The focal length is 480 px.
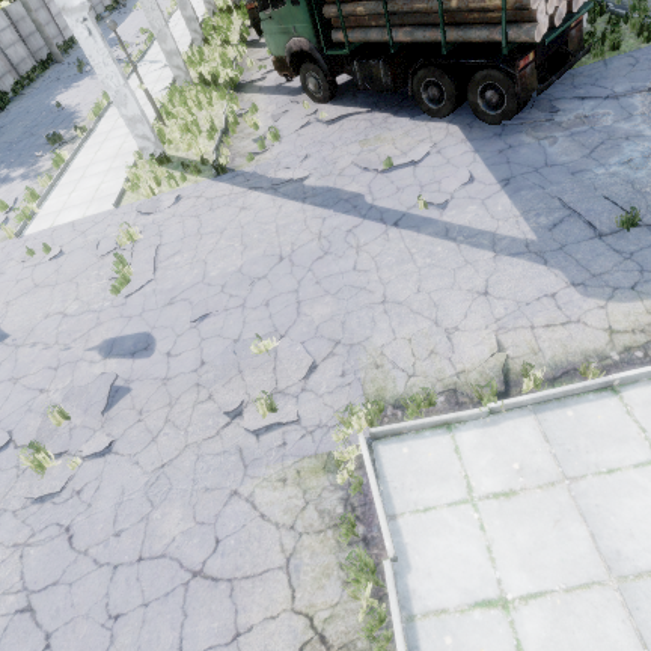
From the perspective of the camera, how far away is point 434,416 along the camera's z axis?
19.8 feet

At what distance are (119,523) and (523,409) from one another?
5376mm

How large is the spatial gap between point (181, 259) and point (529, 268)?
7.07 meters

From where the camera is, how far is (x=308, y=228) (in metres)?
10.0

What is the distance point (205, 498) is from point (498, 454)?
3.69 metres

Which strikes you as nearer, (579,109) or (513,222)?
(513,222)

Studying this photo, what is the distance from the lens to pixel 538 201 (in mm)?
8578

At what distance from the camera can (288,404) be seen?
6991 mm

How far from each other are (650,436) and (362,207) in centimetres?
664

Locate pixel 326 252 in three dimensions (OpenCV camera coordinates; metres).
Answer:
(0.02, -1.42, 9.28)

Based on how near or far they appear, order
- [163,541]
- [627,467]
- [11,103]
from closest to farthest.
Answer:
[627,467], [163,541], [11,103]

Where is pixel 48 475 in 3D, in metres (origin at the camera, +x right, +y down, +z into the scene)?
(-4.09, 2.21, 7.29)

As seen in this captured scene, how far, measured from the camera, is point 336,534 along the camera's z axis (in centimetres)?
553

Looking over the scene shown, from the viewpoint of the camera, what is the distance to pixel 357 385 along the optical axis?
6884mm

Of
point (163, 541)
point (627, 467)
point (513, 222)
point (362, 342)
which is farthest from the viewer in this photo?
point (513, 222)

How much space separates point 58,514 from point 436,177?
29.3 ft

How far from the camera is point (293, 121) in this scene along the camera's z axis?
1430cm

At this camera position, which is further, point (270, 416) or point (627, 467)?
point (270, 416)

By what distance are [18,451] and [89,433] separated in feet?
4.11

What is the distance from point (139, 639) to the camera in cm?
535

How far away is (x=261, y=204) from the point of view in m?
11.3

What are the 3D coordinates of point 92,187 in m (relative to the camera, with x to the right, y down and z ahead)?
(-7.22, -4.30, 14.99)
